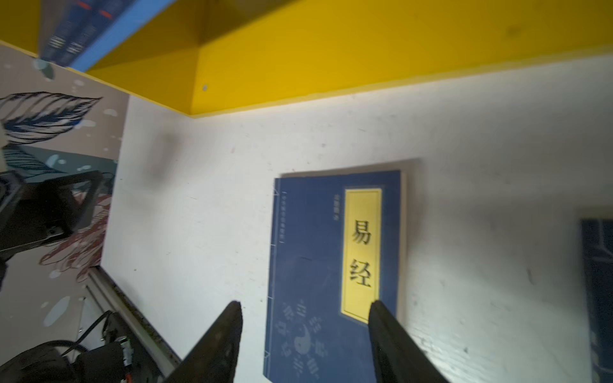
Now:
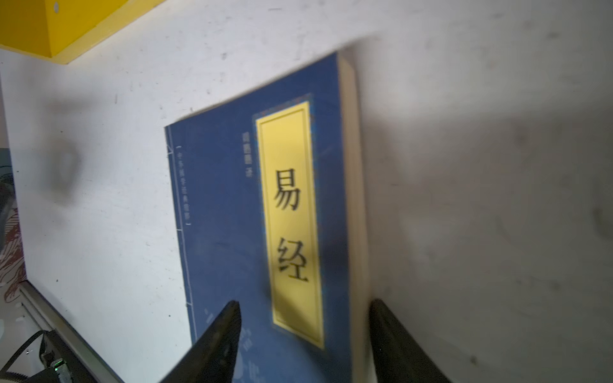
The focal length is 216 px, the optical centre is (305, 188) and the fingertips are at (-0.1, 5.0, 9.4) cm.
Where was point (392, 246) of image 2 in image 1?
[420, 273]
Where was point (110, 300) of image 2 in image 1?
[188, 290]
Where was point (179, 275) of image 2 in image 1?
[261, 277]
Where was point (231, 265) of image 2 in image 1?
[312, 273]
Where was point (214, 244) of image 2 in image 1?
[300, 258]
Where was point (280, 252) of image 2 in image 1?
[352, 267]
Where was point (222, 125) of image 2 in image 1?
[321, 187]
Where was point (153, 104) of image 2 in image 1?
[263, 160]
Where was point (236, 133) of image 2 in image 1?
[330, 193]
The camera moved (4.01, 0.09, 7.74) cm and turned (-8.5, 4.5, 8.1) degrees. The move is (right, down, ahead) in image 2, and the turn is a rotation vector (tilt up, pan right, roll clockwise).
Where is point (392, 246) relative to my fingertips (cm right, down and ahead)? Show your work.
Same point in image 1: (420, 273)
Lens distortion: small, but non-square pixels can throw off triangulation
Depth by eye ≈ 9.1 cm
Right of the camera = (x − centre x) × depth ÷ focal length = (392 − 305) × 9.1 ÷ 216 = 3.7 cm
Down from the camera = (y − centre y) × depth ÷ focal length = (246 − 188) × 9.1 ÷ 216 = 2.4 cm
Offset = (right, down, depth) − fingertips = (3.7, 2.4, 9.1) − (-0.1, 5.0, 9.4) = (3.8, -2.6, -0.3) cm
Between the fingers? no
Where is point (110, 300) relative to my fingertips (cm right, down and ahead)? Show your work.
Same point in image 1: (188, 290)
Lens distortion: small
With the camera's turn undone = (188, 290) rotated by (8.5, -4.5, -8.1) degrees = (187, 273)
Shift in x = 187 − 110 = 77 px
Pixels from centre = 187 − 305 = -118 px
Depth = (focal length × move right − pixels from centre × move ahead) ÷ shift = (216 × 4.01 − (-118) × 7.74) ÷ 77 = (866.16 − (-913.32)) ÷ 77 = 1779.48 ÷ 77 = 23.1 cm
Right of the camera ≈ -20.9 cm
Down from the camera ≈ 11.2 cm
Offset = (right, down, depth) − fingertips = (-20.9, 11.2, 23.1) − (-0.1, 5.0, 9.4) = (-20.8, 6.2, 13.7) cm
Between the fingers? no
